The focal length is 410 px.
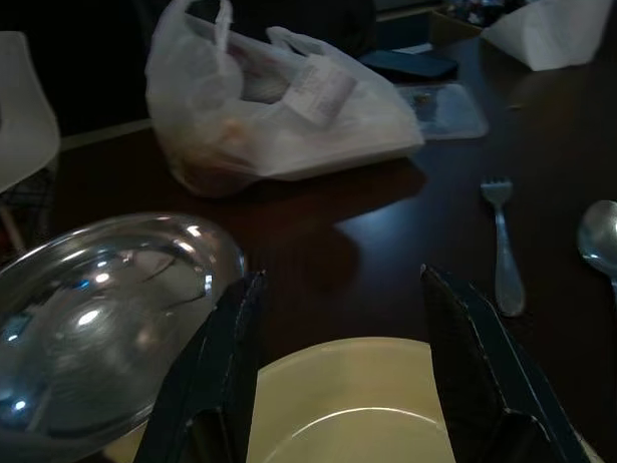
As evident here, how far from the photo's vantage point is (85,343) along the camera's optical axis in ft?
0.76

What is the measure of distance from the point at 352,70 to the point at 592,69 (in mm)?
365

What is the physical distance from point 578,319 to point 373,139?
229mm

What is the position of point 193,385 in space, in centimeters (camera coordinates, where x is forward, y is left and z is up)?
(7.0, 2.0, -2.6)

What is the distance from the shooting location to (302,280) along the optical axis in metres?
0.32

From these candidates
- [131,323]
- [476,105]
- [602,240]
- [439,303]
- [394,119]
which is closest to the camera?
[439,303]

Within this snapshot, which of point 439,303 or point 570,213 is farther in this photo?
point 570,213

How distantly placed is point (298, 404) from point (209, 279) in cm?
9.0

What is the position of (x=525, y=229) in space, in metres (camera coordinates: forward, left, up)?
(0.326, -0.173, 0.001)

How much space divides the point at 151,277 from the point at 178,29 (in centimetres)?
28.3

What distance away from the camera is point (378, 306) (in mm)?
287

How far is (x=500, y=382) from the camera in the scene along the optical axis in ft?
0.23

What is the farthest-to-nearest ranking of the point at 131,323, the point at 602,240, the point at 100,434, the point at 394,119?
1. the point at 394,119
2. the point at 602,240
3. the point at 131,323
4. the point at 100,434

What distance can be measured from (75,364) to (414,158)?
350mm

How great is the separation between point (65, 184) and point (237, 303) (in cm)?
47.4

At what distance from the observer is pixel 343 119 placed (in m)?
0.39

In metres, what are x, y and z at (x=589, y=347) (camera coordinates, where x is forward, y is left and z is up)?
(0.243, -0.167, -0.069)

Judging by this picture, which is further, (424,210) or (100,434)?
(424,210)

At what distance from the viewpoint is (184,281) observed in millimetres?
259

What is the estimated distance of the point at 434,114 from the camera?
19.62 inches

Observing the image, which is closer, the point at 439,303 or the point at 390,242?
the point at 439,303

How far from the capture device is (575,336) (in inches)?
9.82

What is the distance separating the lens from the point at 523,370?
72 mm
